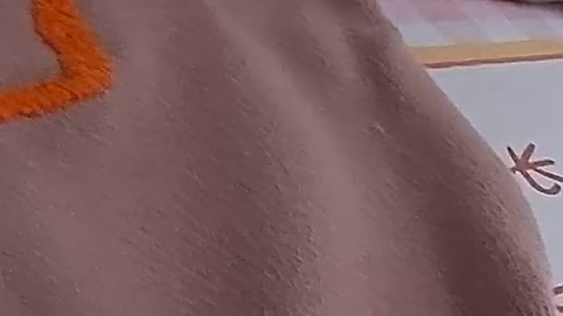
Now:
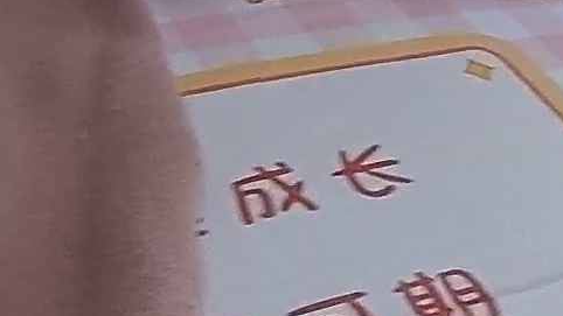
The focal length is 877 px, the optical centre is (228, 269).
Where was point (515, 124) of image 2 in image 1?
out of view
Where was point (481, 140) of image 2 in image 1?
out of view
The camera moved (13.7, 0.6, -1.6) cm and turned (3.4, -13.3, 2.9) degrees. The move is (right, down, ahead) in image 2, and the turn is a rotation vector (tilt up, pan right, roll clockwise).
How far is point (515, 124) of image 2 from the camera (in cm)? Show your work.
In image 1: out of view, so can't triangulate
Estimated depth ≈ 32.4 cm
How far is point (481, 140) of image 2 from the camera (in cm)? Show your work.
In image 1: out of view, so can't triangulate
Estimated depth ≈ 31.6 cm
